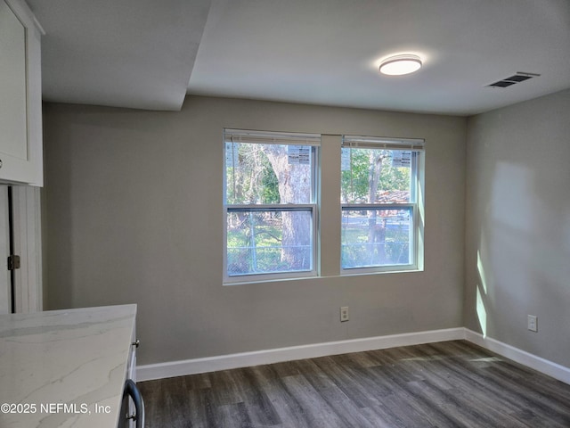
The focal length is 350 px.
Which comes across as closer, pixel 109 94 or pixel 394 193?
pixel 109 94

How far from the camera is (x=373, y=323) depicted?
3400 millimetres

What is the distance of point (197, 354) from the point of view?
114 inches

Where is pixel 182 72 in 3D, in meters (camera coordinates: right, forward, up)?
(-0.57, 1.94, 0.79)

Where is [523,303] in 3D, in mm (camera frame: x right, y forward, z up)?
(2092, 3068, -786)

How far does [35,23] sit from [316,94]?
1.95m

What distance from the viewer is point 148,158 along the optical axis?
2.77 m

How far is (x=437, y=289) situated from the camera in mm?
3604

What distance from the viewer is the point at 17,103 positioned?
1248mm

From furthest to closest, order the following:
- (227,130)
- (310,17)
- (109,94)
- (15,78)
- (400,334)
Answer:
(400,334)
(227,130)
(109,94)
(310,17)
(15,78)

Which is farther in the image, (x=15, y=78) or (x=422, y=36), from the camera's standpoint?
(x=422, y=36)

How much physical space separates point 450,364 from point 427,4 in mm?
2844

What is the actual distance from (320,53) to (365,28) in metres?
0.36

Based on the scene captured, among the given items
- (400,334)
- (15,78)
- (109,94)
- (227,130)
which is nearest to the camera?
(15,78)

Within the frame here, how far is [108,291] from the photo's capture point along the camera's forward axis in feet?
8.87

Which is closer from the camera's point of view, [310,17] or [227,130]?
[310,17]

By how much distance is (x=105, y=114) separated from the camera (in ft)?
8.74

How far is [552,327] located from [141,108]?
3.72 meters

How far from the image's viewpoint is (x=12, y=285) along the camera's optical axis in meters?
2.11

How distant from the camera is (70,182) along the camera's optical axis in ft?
8.54

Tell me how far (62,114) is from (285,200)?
186 cm

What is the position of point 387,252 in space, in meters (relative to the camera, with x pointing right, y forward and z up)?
(1.04, 3.55, -0.39)

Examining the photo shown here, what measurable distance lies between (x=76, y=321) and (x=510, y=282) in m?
3.40
